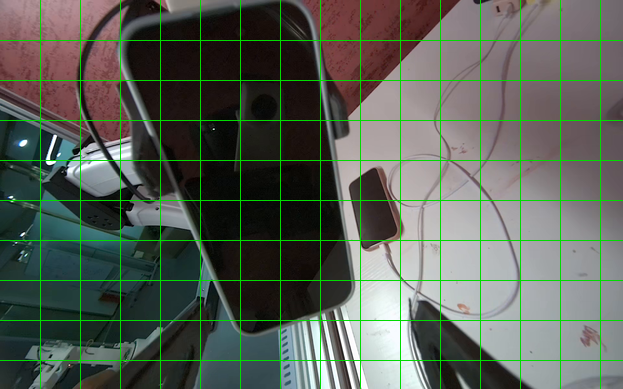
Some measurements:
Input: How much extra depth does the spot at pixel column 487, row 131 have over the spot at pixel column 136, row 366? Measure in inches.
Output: 10.2 inches.
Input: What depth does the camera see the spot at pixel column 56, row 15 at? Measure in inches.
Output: 17.3 inches.
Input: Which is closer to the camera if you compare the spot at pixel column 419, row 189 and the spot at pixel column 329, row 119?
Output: The spot at pixel column 329, row 119.
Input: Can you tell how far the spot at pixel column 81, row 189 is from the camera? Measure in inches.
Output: 12.6 inches.
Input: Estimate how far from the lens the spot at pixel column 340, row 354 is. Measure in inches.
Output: 13.3 inches.
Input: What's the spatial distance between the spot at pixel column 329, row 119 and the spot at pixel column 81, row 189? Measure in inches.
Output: 16.1 inches.
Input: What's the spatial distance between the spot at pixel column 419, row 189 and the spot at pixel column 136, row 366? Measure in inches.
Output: 15.0 inches.
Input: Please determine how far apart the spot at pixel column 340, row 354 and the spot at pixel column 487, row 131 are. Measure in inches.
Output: 15.1 inches.
